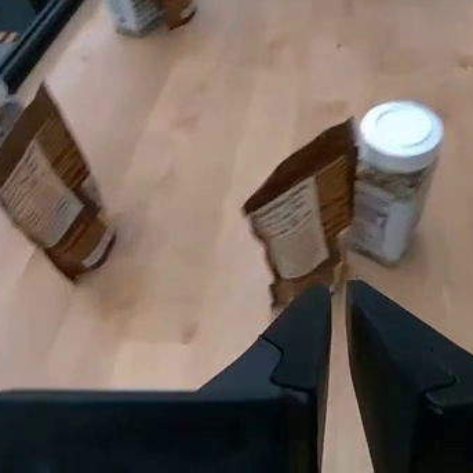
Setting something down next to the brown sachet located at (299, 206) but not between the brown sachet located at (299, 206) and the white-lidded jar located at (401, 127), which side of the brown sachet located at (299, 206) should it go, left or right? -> left
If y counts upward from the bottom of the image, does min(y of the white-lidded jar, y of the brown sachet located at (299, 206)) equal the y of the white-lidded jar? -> no
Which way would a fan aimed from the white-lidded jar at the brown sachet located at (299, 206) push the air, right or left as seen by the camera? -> left
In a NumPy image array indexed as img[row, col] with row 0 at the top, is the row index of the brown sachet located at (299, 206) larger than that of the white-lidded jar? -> yes
